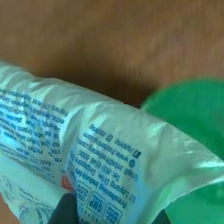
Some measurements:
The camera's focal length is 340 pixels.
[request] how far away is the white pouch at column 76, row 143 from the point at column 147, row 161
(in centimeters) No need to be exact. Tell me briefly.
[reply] About 2 cm.
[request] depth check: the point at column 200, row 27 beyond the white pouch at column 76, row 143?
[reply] yes
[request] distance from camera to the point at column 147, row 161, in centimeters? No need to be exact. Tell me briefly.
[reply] 8 cm, roughly.
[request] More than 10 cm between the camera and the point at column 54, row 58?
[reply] yes
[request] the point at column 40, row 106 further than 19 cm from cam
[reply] no
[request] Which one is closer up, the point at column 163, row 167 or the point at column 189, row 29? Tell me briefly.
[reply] The point at column 163, row 167 is nearer the lens.
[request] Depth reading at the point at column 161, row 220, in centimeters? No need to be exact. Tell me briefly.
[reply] About 7 cm from the camera.
